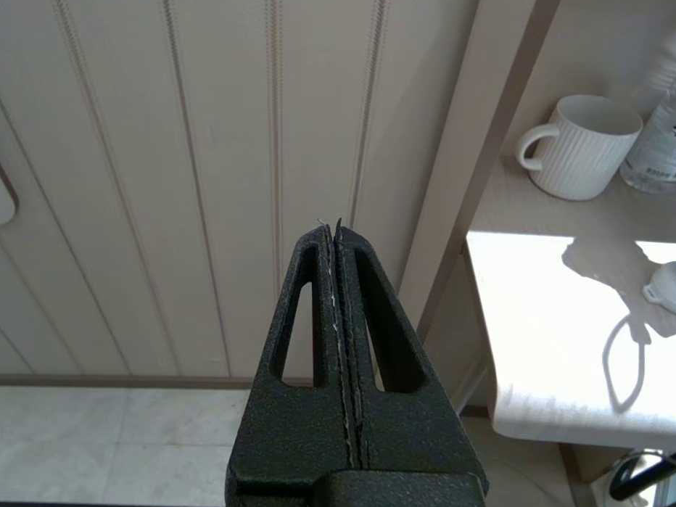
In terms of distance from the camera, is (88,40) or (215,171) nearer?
(88,40)

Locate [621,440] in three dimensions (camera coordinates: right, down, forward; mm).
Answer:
(244, 163, 435)

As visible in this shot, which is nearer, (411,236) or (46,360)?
(411,236)

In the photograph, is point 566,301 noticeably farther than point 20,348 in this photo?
No

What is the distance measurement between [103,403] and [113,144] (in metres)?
0.69

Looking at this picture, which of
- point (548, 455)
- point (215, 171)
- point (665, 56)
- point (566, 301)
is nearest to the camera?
point (566, 301)

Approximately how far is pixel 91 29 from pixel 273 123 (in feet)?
0.77

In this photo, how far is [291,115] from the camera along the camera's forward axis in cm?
61.0

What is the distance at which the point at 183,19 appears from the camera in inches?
20.17

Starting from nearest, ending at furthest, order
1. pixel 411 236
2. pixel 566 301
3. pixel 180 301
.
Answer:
pixel 566 301 < pixel 411 236 < pixel 180 301

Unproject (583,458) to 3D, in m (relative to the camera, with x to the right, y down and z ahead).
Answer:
(0.522, 0.441, 1.063)

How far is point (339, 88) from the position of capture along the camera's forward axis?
588 mm

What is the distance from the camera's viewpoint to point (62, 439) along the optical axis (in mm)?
974

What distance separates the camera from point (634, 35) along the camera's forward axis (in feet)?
1.75

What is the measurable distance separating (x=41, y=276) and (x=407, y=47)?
2.318ft

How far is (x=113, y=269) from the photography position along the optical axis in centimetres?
79.3

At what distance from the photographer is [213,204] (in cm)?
70.6

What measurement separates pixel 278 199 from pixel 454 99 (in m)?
0.28

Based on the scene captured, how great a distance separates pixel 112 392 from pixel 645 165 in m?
1.09

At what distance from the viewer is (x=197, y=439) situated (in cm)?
101.4

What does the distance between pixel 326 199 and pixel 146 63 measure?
30.6 cm

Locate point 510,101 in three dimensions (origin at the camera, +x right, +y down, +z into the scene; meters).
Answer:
(0.143, -0.127, 0.416)

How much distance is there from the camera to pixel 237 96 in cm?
58.5
